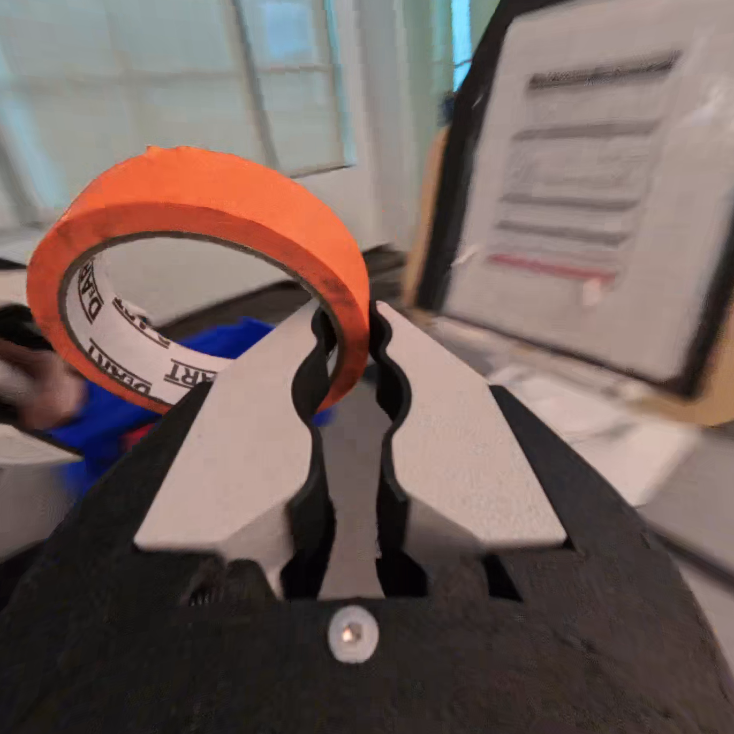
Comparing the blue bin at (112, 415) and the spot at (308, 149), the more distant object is the spot at (308, 149).
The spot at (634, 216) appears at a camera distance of 0.3 m.
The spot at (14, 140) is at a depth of 2.1 m.
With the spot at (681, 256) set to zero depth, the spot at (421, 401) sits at -0.2 m.
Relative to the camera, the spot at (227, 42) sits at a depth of 2.6 m.
